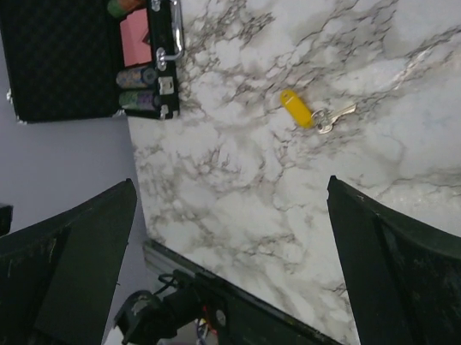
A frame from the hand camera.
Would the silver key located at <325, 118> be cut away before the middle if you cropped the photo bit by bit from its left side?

No.

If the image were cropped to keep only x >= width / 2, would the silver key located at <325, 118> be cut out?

No.

